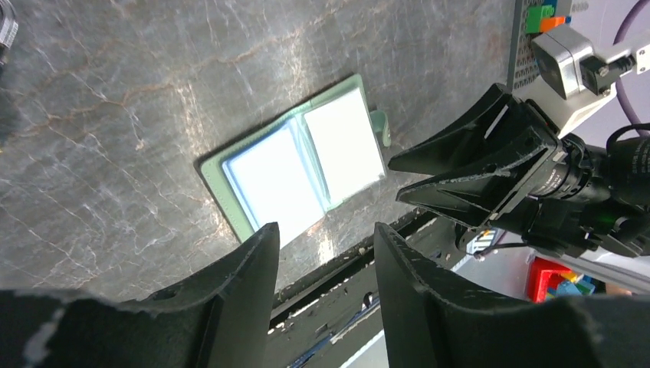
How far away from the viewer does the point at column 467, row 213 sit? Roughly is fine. 30 cm
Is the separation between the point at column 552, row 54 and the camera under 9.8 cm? no
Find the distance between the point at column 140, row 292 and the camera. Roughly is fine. 22 cm
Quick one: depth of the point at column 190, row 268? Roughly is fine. 24 cm
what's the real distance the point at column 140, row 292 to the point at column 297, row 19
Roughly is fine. 22 cm
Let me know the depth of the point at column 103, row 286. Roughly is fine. 21 cm
